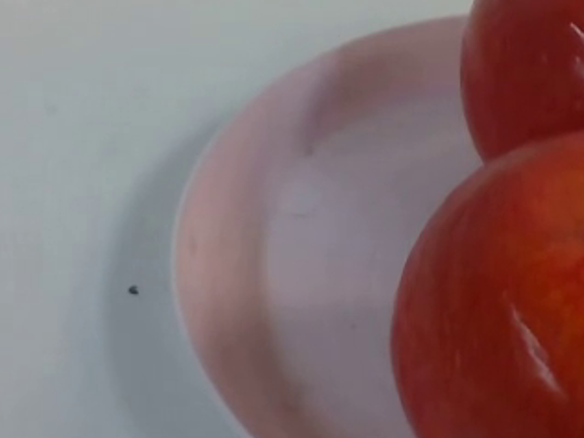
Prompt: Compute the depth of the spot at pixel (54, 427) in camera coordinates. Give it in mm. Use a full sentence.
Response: The z-distance from the camera to the spot at pixel (54, 427) is 254 mm.

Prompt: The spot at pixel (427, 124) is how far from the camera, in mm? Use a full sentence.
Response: From where the picture was taken, the spot at pixel (427, 124) is about 321 mm away.

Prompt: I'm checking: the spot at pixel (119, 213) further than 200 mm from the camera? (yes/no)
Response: Yes.

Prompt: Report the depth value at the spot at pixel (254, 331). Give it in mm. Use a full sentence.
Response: The spot at pixel (254, 331) is at a depth of 269 mm.

